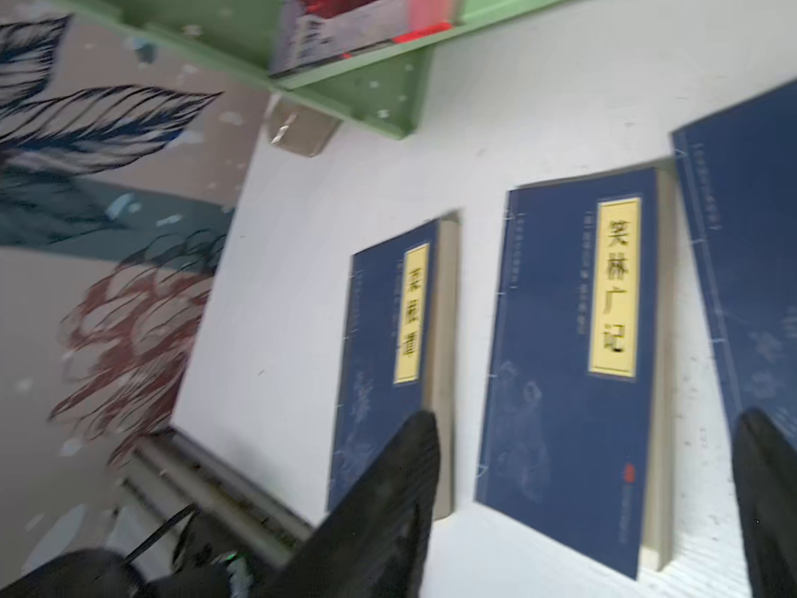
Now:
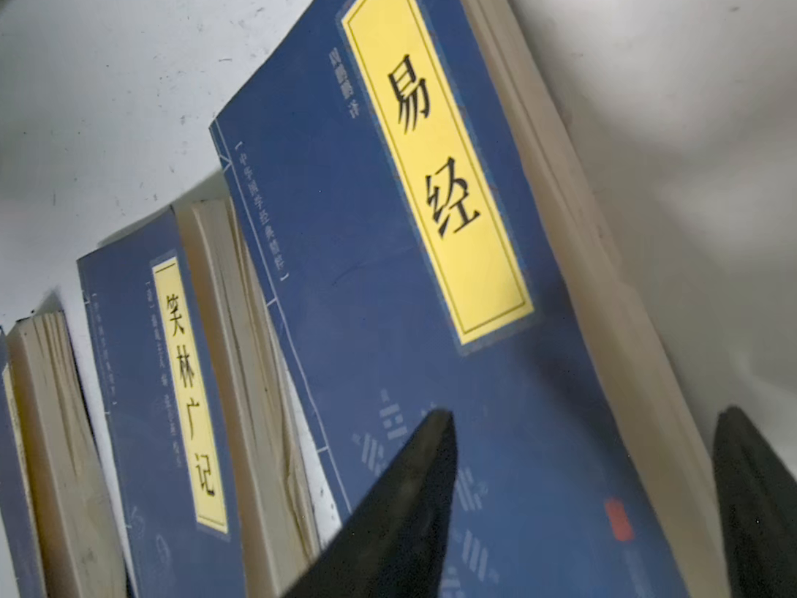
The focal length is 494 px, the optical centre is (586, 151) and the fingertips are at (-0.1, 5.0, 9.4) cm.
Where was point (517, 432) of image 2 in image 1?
out of view
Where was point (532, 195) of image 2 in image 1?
out of view
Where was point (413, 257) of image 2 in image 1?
out of view
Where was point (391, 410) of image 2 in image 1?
[796, 319]
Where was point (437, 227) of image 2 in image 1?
out of view
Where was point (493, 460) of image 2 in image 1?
out of view
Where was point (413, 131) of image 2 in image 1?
out of view
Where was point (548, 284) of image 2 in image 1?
out of view
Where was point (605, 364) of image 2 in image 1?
out of view
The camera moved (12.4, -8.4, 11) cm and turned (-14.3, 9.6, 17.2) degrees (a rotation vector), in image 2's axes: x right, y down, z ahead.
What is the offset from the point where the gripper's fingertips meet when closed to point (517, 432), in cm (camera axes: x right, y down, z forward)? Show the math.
Same point in image 1: out of view, so can't triangulate
Depth: about 11.7 cm
Right of the camera: about -1.6 cm
Down from the camera: about 6.2 cm
Offset = (right, down, depth) - fingertips = (-1.6, 6.2, 11.7) - (-0.1, 5.0, 9.4) = (-1.5, 1.2, 2.3) cm
Is that point where the fingertips would close? no
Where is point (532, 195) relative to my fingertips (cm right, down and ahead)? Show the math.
Same point in image 1: out of view, so can't triangulate
Depth: about 10.7 cm
Right of the camera = (x - centre x) * depth / focal length = (532 - 586) * 10.7 / 494 = -1.2 cm
Down from the camera = (y - centre y) * depth / focal length = (195 - 151) * 10.7 / 494 = 1.0 cm
Offset = (right, down, depth) - fingertips = (-1.2, 1.0, 10.7) - (-0.1, 5.0, 9.4) = (-1.1, -4.0, 1.3) cm
Is that point where the fingertips would close? no
